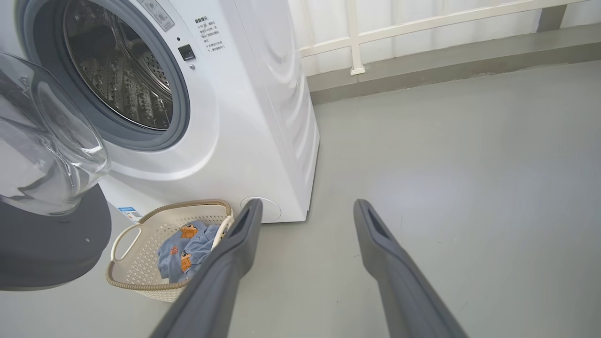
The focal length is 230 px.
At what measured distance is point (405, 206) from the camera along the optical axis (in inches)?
21.90

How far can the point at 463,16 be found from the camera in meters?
0.918

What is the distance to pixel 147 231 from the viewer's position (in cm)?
58.4

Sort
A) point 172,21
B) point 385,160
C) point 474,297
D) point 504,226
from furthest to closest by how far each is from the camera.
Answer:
1. point 385,160
2. point 504,226
3. point 474,297
4. point 172,21

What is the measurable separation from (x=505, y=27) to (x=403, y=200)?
41.21 inches

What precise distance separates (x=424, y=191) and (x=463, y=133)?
0.282 meters

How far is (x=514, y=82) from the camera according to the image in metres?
0.838

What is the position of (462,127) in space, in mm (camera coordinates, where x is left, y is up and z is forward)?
(-506, 131, 723)

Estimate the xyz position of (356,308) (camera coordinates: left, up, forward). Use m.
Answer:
(-0.100, -0.254, 0.420)

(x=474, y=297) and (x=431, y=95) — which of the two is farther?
(x=431, y=95)

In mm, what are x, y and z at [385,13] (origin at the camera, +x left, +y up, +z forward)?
(-359, 661, 974)

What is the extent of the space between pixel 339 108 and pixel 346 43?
28.5 centimetres

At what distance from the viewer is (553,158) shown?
54.0 cm

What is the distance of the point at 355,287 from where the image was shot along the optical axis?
1.466ft

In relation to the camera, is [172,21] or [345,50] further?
[345,50]

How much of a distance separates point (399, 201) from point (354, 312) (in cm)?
27.9

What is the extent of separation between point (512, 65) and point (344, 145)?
2.517 ft

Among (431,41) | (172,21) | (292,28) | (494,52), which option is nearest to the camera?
(172,21)

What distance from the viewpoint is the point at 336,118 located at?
981mm

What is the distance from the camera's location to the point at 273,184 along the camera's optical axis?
50.5cm

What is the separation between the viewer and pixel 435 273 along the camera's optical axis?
0.427 metres

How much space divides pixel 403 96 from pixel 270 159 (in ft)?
2.525
